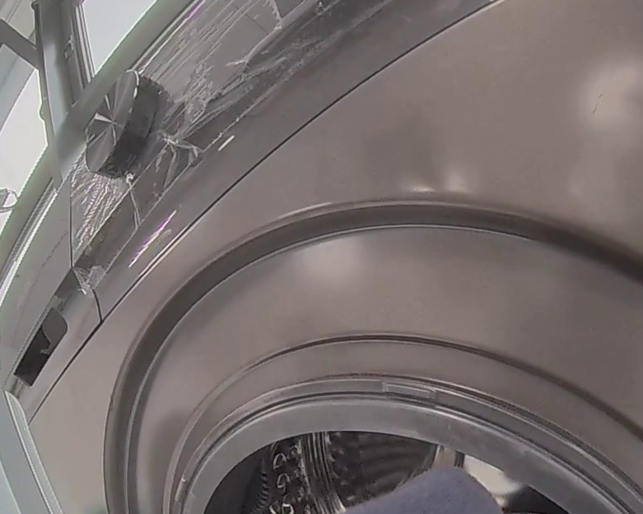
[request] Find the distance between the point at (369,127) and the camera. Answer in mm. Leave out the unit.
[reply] 173
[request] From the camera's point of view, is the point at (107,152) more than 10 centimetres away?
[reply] Yes.
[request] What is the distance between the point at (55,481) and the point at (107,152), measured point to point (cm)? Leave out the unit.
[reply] 31.0
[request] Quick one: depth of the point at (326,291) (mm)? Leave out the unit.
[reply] 186
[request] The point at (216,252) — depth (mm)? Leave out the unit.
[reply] 215
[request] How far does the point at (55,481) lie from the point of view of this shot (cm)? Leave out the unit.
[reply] 34.3
